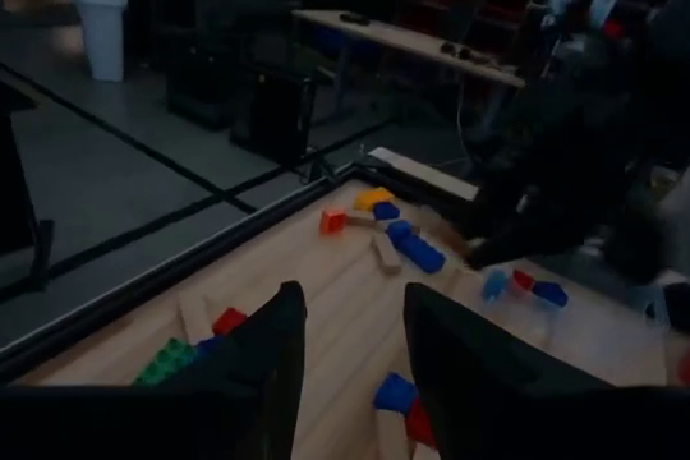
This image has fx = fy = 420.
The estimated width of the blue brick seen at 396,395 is 0.032 metres.
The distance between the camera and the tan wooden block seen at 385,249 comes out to 0.594 metres.
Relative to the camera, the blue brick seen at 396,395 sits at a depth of 0.389 metres.
